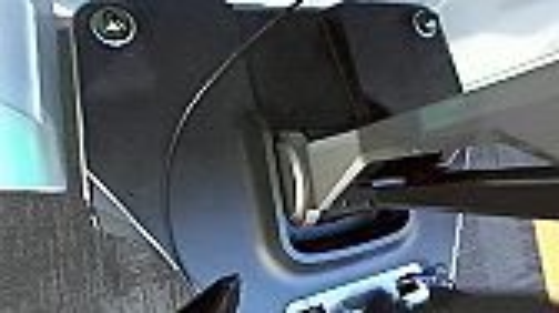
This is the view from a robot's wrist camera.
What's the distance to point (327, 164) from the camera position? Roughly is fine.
30 cm from the camera.
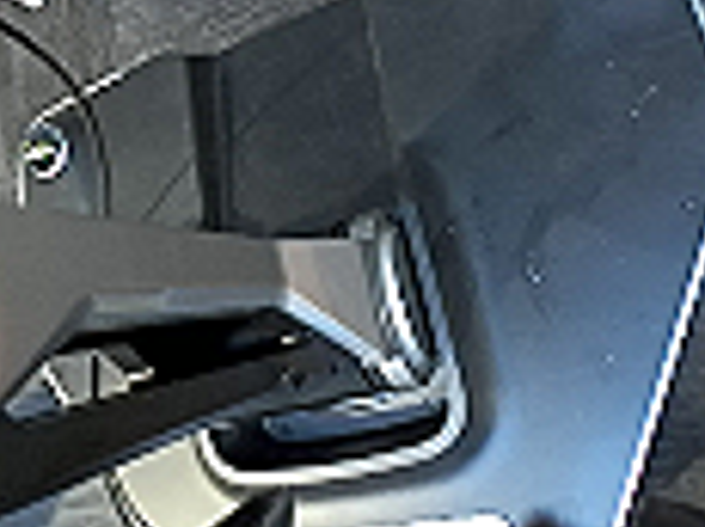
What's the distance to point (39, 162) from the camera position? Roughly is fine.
57 cm from the camera.
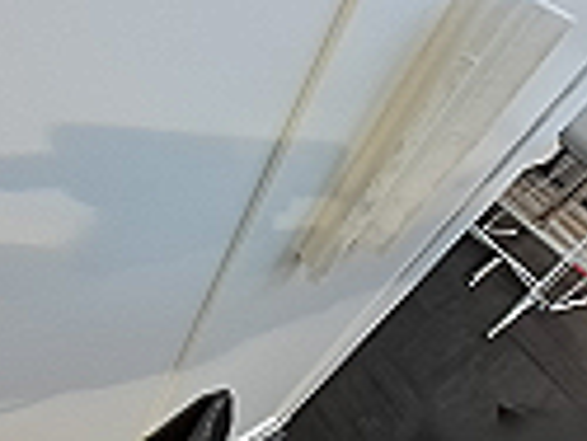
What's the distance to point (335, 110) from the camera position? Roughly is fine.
23 cm from the camera.
